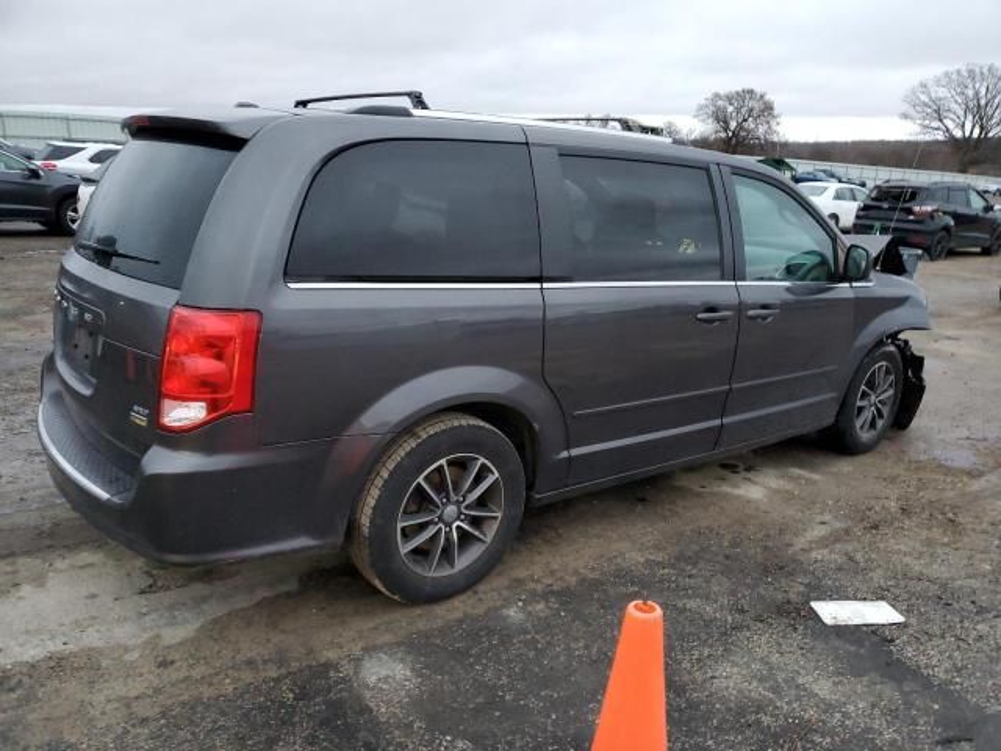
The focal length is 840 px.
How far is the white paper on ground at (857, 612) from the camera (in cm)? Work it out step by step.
Edge pixels: (815, 612), (900, 613)
Real size ≈ 34.0 cm
Apparent size = √((900 − 815)² + (613 − 612)²) = 85 px
Depth = focal length × real size / apparent size = 840 × 34.0 / 85 = 336.0 cm
